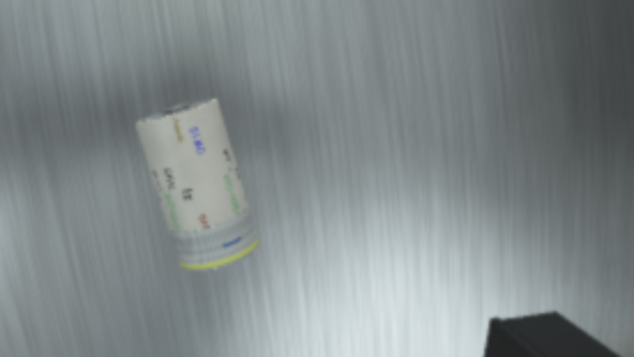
nearer to lens (the battery at [199, 185] / the spot at pixel [586, 1]): The battery at [199, 185].
the spot at pixel [317, 114] distance from viewpoint: 24.5 centimeters.
the spot at pixel [180, 33] distance from lens: 22.6 centimeters.
the spot at pixel [330, 88] distance to camera: 24.4 centimeters.
camera-to-spot at pixel [298, 67] distance: 23.9 centimeters.
estimated depth of the spot at pixel [91, 307]: 24.1 centimeters.
